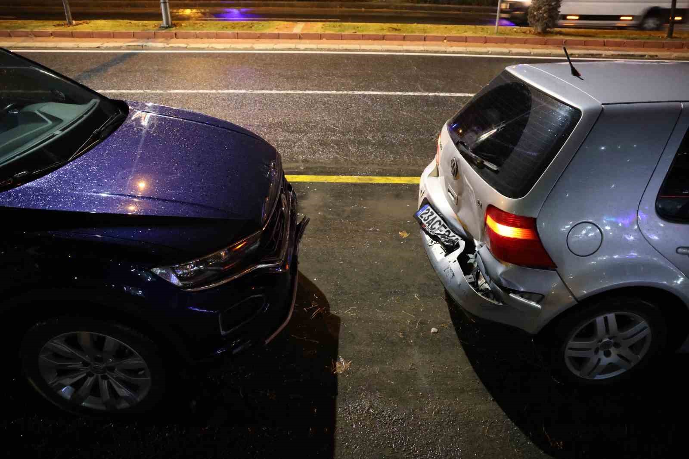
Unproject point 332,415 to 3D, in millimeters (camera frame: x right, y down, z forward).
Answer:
(-63, 991, 2613)

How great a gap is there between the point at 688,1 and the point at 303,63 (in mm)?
10635

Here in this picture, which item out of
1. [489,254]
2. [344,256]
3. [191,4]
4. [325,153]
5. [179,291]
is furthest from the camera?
[191,4]

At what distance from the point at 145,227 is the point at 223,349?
688mm

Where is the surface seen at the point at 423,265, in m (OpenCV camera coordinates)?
(0.62, 0.28, 3.84)

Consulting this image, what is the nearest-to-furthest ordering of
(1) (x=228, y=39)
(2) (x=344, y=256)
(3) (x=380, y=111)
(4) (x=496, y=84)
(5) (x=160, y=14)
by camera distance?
(4) (x=496, y=84) → (2) (x=344, y=256) → (3) (x=380, y=111) → (1) (x=228, y=39) → (5) (x=160, y=14)

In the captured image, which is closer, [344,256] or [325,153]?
[344,256]

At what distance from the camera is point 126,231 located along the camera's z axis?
2.18 m

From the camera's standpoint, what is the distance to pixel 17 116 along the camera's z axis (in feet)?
9.92

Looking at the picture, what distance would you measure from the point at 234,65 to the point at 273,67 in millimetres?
732

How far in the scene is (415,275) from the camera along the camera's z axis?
3.74m

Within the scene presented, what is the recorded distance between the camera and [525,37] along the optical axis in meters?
11.8

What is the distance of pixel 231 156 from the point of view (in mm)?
2969

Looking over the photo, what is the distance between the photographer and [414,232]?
425cm

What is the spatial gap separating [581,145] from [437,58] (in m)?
8.24

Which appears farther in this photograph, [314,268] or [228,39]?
[228,39]

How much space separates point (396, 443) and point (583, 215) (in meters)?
1.46

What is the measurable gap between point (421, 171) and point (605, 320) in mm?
3019

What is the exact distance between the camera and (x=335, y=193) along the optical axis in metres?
4.82

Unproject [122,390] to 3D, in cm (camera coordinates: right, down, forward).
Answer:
(-111, 81, 246)

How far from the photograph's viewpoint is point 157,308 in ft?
7.16

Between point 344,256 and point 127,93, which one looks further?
point 127,93

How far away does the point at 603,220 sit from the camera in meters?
2.40
